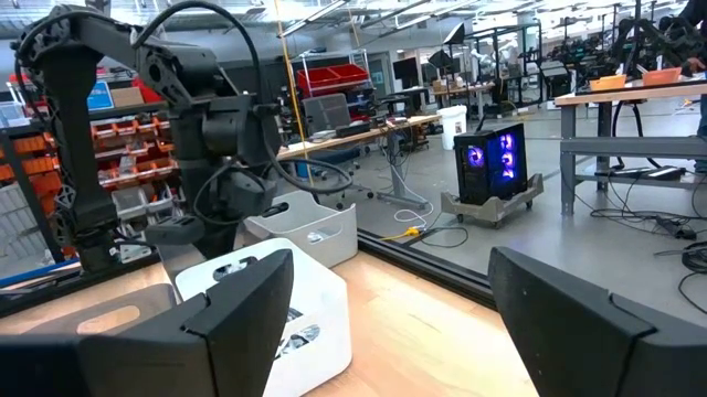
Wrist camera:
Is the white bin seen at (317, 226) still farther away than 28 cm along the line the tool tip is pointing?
Yes
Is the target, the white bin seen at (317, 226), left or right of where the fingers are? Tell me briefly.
Left.
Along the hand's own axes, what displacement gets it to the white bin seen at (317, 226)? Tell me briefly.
It's 6.3 cm left, 15.7 cm down and 36.3 cm forward.
